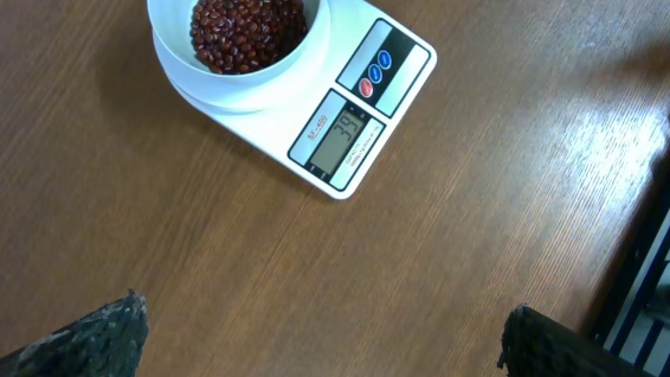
Give the 3D distance separating the spot at pixel (365, 311) and the spot at pixel (566, 255).
Answer: approx. 17.5 cm
From the camera's point of view, is the spot at pixel (448, 7) more than 78 cm away?
Answer: no
depth from camera for the spot at pixel (593, 34)
Answer: approx. 34.2 cm
Could you check if the spot at pixel (365, 311) is closer to the camera than 10 cm?
Answer: no
How far does the camera sit from the spot at pixel (73, 308)?
Answer: approx. 32.0 cm
Find the distance between the spot at pixel (566, 255) and the camera.
Answer: approx. 32.2 cm
Not the pixel distance, the real one: how far is the spot at pixel (461, 90) from the spot at pixel (593, 34)?
Answer: approx. 13.1 cm
From where this photo was taken, how far away is the spot at pixel (461, 90)?
Answer: approx. 33.8 cm
